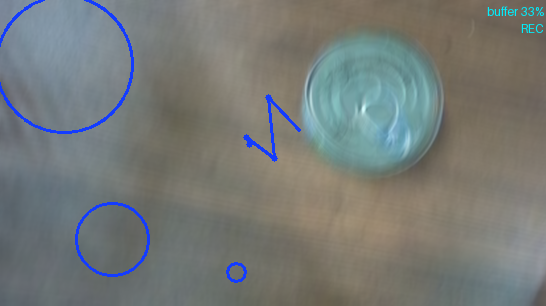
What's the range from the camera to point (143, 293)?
9.6in.
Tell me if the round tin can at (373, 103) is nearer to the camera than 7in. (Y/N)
N.
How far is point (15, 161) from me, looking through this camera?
10.0in.
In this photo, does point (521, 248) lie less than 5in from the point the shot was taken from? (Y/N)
N.
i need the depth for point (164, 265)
9.7in.
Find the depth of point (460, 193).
9.9in.
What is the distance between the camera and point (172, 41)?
10.4in.
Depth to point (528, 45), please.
10.4in.
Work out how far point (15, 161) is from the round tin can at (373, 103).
7.8in.
